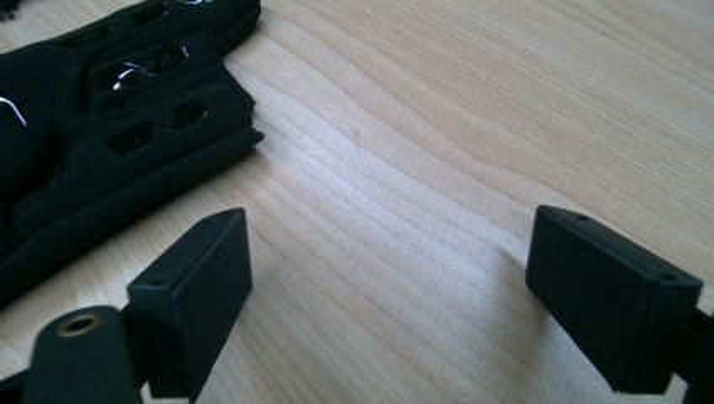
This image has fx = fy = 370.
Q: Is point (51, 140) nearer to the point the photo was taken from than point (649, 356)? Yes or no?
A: no
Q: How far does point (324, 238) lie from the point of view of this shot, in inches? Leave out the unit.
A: 4.3
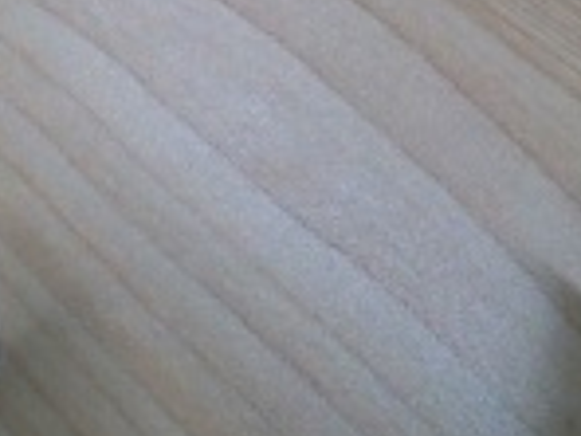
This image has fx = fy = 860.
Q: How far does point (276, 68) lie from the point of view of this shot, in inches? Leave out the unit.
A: 4.8
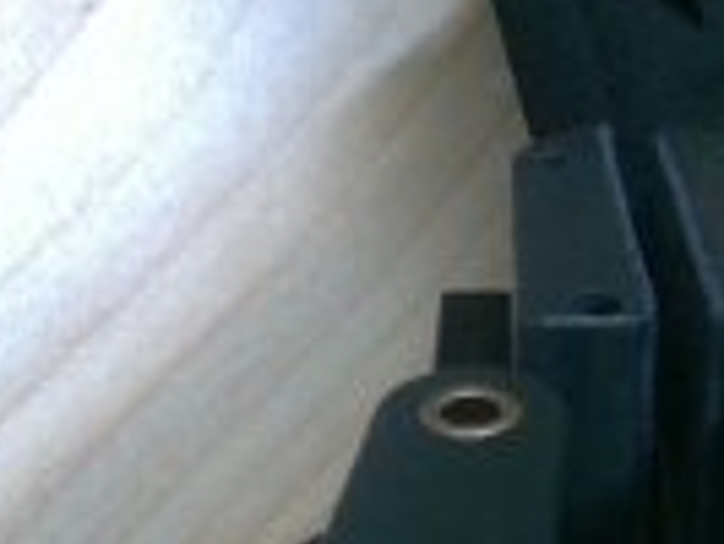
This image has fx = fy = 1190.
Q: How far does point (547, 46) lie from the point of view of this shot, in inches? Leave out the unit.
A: 5.1
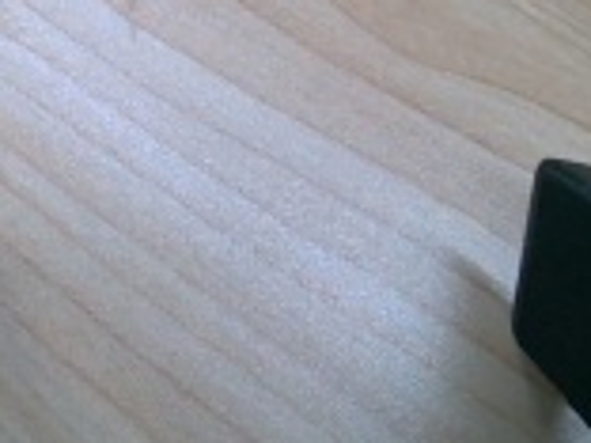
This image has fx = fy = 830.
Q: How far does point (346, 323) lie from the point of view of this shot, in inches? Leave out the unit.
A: 4.3
